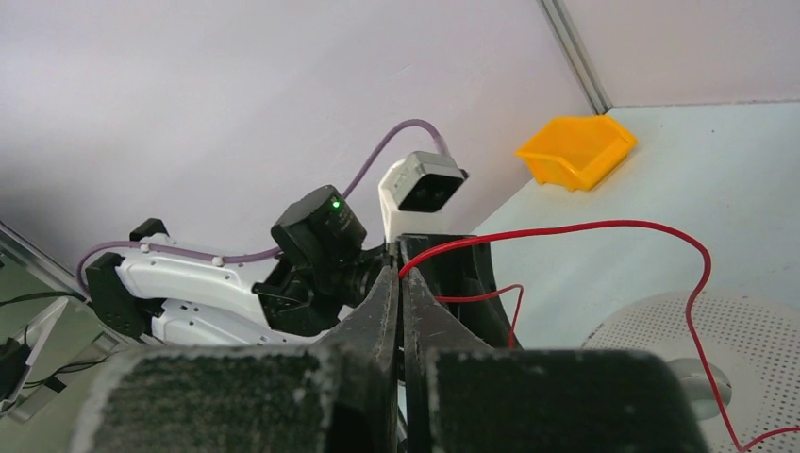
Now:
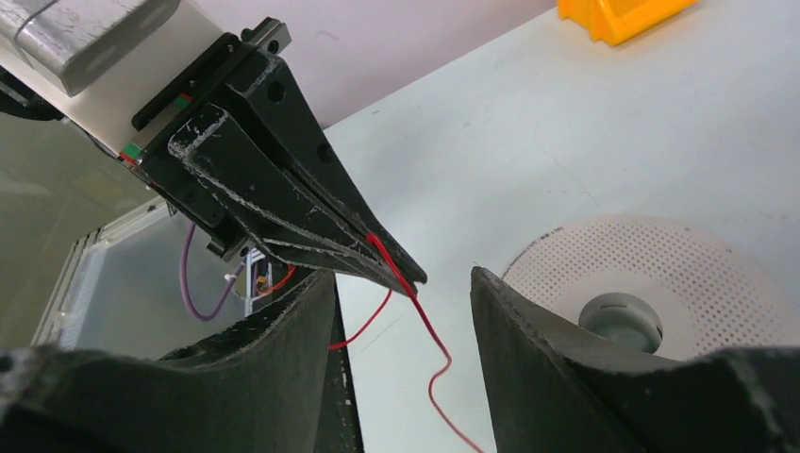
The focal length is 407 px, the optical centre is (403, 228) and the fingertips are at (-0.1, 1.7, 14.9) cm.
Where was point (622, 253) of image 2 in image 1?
[661, 327]
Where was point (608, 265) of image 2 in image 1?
[654, 340]
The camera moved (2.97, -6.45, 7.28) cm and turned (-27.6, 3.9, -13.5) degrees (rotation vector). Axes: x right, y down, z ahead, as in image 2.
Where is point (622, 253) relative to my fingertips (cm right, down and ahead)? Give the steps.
Same point in image 1: (661, 327)
Lens distortion: small
Without the rotation = (661, 327) rotated by (27.6, -3.9, 13.5) degrees = (611, 180)
Parallax in y = 180 - 253 = -73 px
Pixels from centre = 180 - 228 = -48 px
Depth = (focal length * move down - pixels from centre * move ahead) / parallax = (407 * (-6.45) - (-48) * 7.28) / (-73) = (-2625.15 - (-349.44)) / (-73) = -2275.71 / (-73) = 31.2 cm
Right of the camera = (x - centre x) * depth / focal length = (622 - 403) * 31.2 / 407 = 16.8 cm
Down from the camera = (y - centre y) * depth / focal length = (253 - 228) * 31.2 / 407 = 1.9 cm
Offset = (right, down, depth) - fingertips = (16.8, 1.9, 31.2) - (-0.1, 1.7, 14.9) = (16.9, 0.2, 16.3) cm
Between the fingers? no
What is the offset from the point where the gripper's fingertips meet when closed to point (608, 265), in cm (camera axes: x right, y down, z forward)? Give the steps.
Same point in image 1: (654, 340)
Lens distortion: small
Without the rotation = (654, 340) rotated by (27.6, -3.9, 13.5) degrees = (600, 190)
Parallax in y = 190 - 265 = -75 px
Pixels from centre = 190 - 228 = -38 px
Depth = (focal length * move down - pixels from centre * move ahead) / parallax = (407 * (-6.45) - (-38) * 7.28) / (-75) = (-2625.15 - (-276.64)) / (-75) = -2348.51 / (-75) = 31.3 cm
Right of the camera = (x - centre x) * depth / focal length = (608 - 403) * 31.3 / 407 = 15.8 cm
Down from the camera = (y - centre y) * depth / focal length = (265 - 228) * 31.3 / 407 = 2.8 cm
Offset = (right, down, depth) - fingertips = (15.8, 2.8, 31.3) - (-0.1, 1.7, 14.9) = (15.9, 1.1, 16.4) cm
Between the fingers? no
